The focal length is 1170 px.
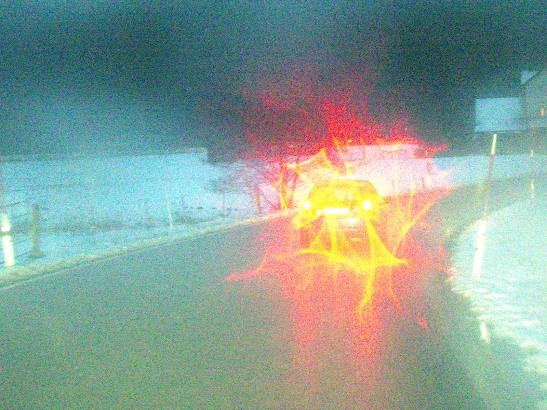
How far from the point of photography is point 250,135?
230 feet

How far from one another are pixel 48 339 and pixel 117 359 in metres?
1.48

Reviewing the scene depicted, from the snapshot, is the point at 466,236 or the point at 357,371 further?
the point at 466,236

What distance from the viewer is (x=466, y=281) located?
1812 centimetres

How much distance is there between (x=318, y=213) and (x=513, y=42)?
757cm

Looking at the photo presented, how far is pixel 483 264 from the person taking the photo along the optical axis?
1779cm

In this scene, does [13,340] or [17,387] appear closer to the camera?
[17,387]

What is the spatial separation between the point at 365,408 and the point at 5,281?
10325 mm

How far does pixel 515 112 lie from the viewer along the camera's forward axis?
17804 mm

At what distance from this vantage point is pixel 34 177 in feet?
62.4

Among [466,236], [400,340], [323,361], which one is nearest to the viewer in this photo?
[323,361]

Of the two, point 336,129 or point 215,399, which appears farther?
point 336,129

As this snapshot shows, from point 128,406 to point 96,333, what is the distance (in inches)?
150

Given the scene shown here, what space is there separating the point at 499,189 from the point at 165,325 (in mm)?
7164

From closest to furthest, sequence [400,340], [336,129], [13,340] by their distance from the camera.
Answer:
[13,340], [400,340], [336,129]

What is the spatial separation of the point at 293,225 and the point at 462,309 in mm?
9145

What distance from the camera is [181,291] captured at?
15935mm

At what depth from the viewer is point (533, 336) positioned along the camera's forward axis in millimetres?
12055

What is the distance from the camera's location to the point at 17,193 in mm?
18862

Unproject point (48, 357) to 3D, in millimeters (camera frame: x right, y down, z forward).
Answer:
(-1954, 1311, 10134)

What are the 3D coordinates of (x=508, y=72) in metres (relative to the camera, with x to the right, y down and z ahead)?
(3.52, -1.98, 17.60)

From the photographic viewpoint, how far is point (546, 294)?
16.2 metres

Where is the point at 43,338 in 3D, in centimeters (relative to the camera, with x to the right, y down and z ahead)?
(-221, 127, 1121)
